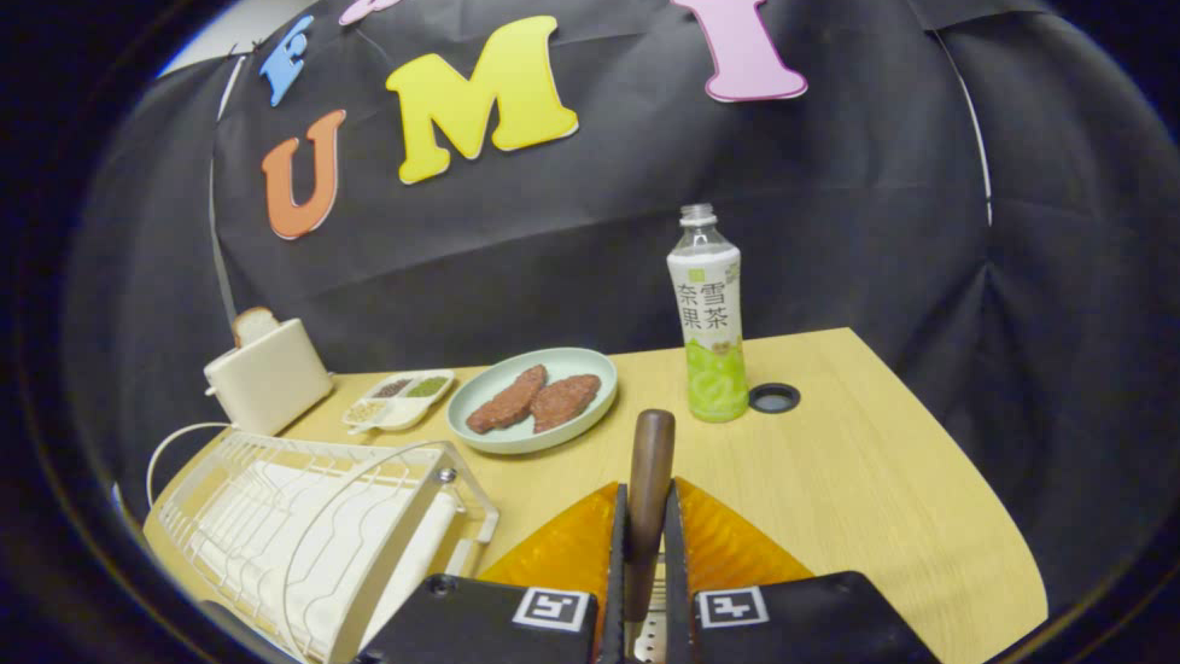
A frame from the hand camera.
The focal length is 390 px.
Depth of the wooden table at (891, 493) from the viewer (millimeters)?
About 229 mm
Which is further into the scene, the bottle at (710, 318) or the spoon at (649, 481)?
The bottle
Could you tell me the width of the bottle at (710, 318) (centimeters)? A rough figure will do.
About 5 cm
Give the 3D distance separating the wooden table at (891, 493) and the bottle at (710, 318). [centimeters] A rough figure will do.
About 22 cm
